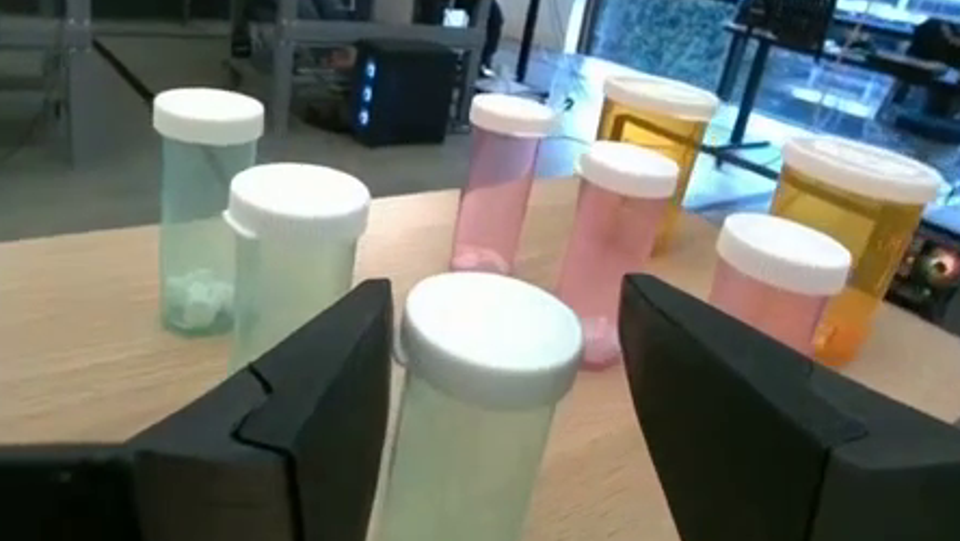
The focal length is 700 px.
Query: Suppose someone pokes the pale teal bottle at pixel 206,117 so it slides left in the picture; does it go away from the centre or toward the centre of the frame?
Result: Away from the centre.
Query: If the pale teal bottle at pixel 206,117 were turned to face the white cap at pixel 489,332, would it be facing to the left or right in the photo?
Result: Right.
